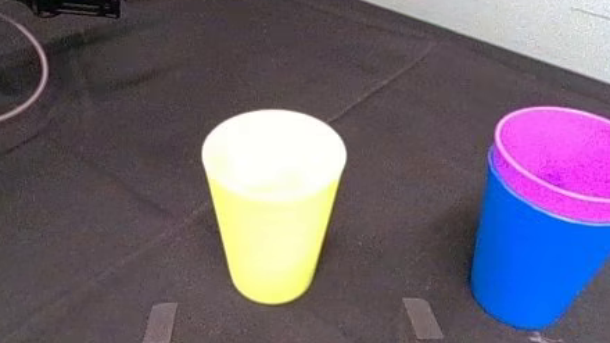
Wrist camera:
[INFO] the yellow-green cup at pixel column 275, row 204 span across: 5.6 cm.
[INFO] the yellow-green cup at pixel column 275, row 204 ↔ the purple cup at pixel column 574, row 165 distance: 15.0 cm.
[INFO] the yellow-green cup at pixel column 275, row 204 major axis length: 9.4 cm.
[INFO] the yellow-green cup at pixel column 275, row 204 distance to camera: 21.9 cm.
